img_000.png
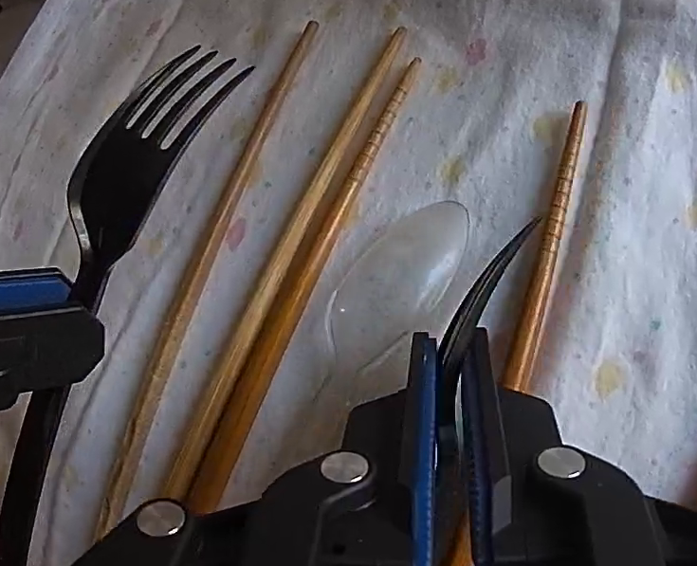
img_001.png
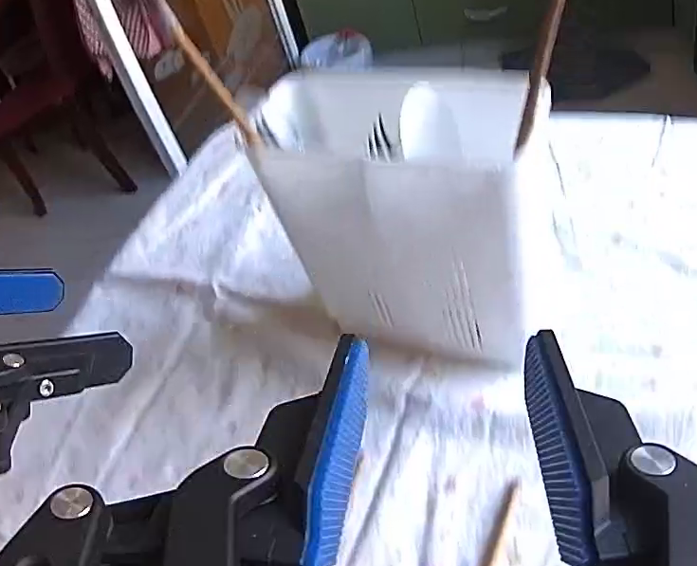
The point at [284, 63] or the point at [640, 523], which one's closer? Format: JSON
{"value": "point at [640, 523]"}

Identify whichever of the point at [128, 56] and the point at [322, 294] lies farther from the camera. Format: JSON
{"value": "point at [128, 56]"}

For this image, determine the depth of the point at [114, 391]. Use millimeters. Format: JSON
{"value_mm": 406}

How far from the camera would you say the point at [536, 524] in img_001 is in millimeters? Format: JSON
{"value_mm": 266}

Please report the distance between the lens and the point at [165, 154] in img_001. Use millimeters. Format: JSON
{"value_mm": 1267}

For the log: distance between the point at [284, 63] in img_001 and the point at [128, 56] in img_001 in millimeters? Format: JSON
{"value_mm": 830}

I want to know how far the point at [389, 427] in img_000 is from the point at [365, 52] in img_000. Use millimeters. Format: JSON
{"value_mm": 127}

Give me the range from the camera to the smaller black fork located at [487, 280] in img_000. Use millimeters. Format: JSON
{"value_mm": 135}

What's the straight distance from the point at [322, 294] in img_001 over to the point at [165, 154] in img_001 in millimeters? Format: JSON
{"value_mm": 1039}

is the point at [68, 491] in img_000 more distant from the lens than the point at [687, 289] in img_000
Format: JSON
{"value": true}

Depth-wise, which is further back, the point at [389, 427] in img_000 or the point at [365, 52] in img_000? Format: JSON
{"value": "point at [365, 52] in img_000"}

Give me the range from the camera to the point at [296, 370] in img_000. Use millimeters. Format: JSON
{"value_mm": 155}

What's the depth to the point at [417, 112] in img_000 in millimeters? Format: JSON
{"value_mm": 163}

